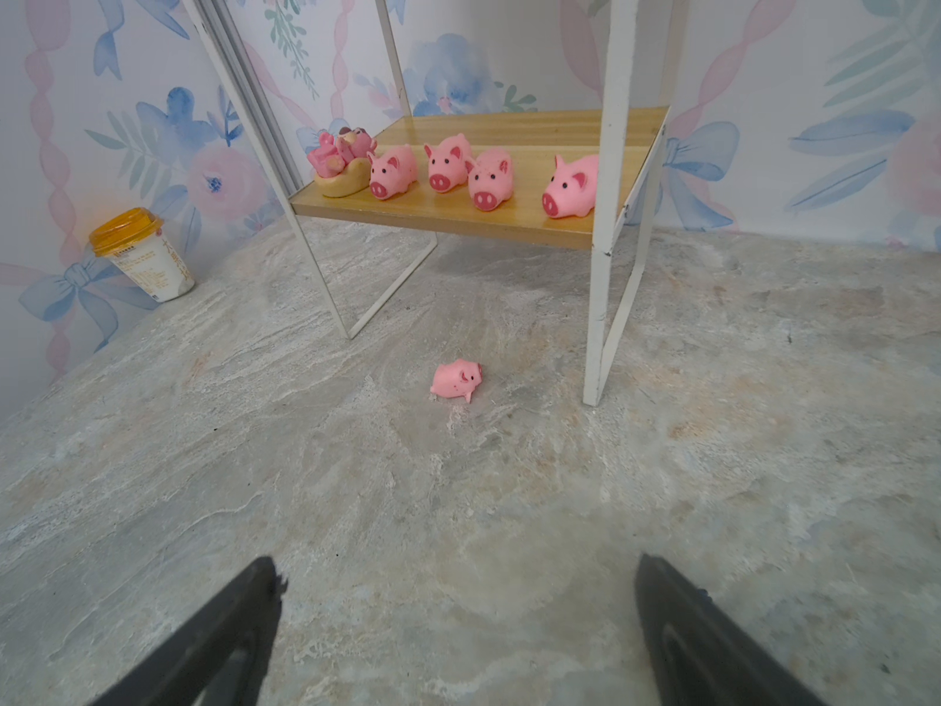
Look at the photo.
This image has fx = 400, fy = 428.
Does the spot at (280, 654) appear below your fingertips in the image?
yes

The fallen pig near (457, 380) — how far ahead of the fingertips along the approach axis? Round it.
10 in

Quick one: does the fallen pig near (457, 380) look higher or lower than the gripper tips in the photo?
higher

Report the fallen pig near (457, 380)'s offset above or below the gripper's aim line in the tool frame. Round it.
down: 4 in

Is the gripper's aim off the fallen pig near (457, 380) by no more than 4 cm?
no

